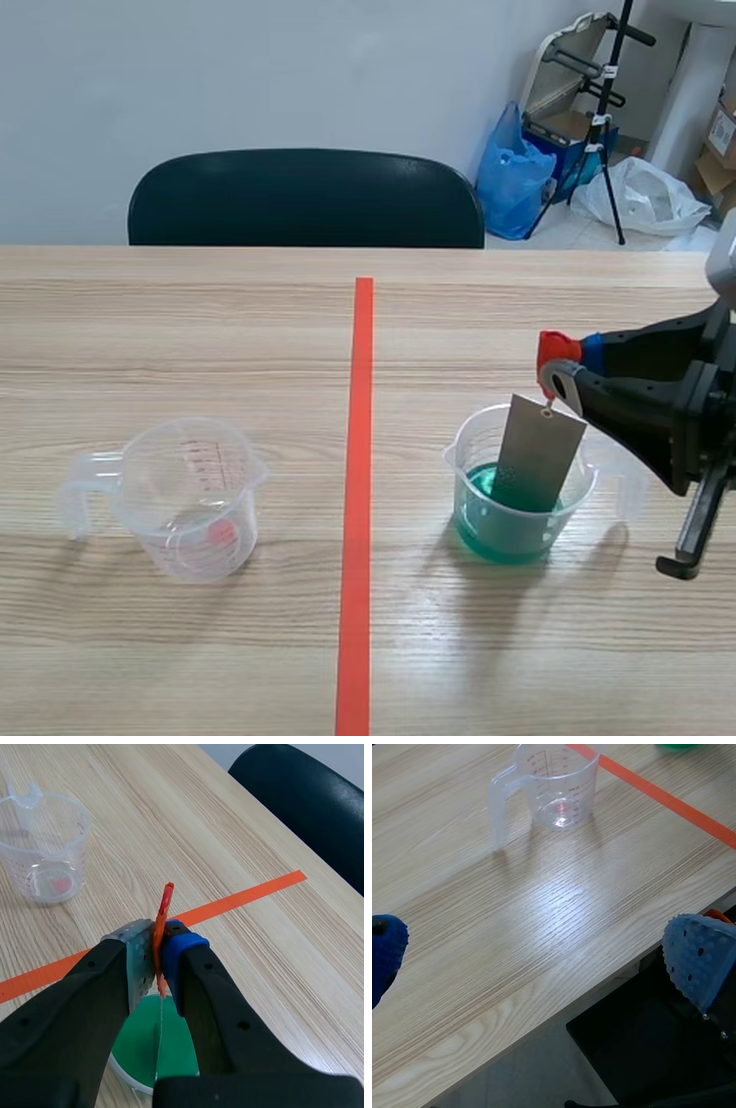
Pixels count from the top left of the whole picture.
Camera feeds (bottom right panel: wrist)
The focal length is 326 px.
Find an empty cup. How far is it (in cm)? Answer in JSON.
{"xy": [557, 778], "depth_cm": 31.5}
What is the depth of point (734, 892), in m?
0.315
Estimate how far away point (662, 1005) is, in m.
0.476
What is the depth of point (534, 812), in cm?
38.6
